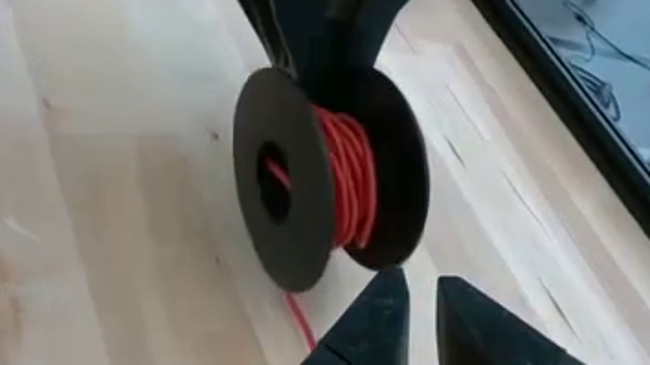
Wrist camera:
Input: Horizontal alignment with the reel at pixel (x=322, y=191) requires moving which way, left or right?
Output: Left!
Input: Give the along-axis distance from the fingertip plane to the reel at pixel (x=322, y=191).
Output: Around 5.9 cm to go.
